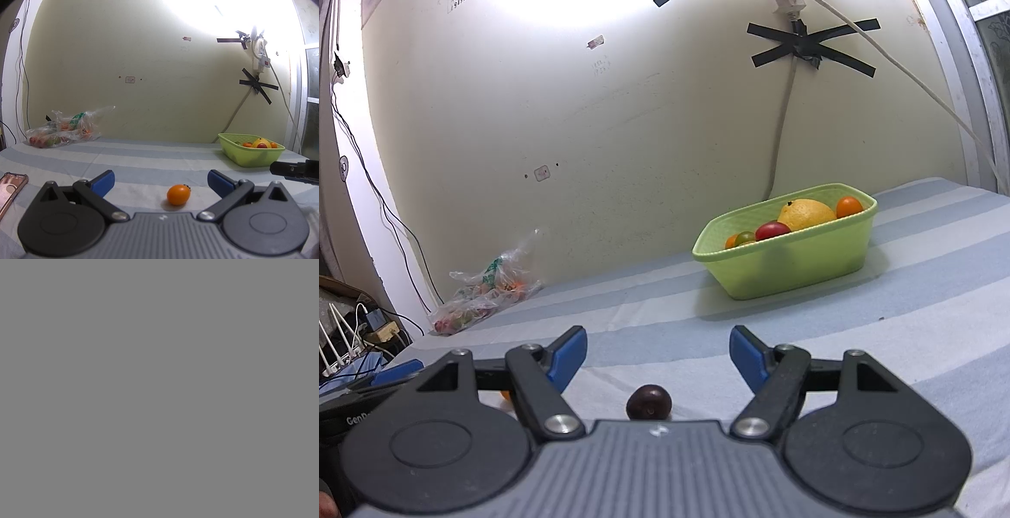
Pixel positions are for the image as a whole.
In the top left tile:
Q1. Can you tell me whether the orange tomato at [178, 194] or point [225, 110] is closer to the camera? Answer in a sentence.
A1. The orange tomato at [178, 194] and point [225, 110] differ in depth, and the closer of them is the orange tomato at [178, 194].

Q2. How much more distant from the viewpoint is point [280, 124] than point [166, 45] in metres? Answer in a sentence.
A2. Along the optical axis, point [280, 124] is offset behind point [166, 45] by 0.096 metres.

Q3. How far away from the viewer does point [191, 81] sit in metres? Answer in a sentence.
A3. Measured from the camera, point [191, 81] is 0.498 metres away.

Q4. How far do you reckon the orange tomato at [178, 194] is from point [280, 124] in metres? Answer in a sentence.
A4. The orange tomato at [178, 194] and point [280, 124] are 0.675 metres apart.

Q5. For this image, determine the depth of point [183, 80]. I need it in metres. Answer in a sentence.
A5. Looking through the camera, point [183, 80] is about 0.495 metres away.

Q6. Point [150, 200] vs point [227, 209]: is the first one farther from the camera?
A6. yes

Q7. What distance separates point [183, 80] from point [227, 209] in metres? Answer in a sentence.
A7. The estimated distance from point [227, 209] to point [183, 80] is 0.494 metres.

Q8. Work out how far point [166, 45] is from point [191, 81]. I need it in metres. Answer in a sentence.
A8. The direct distance between point [166, 45] and point [191, 81] works out to 0.165 metres.

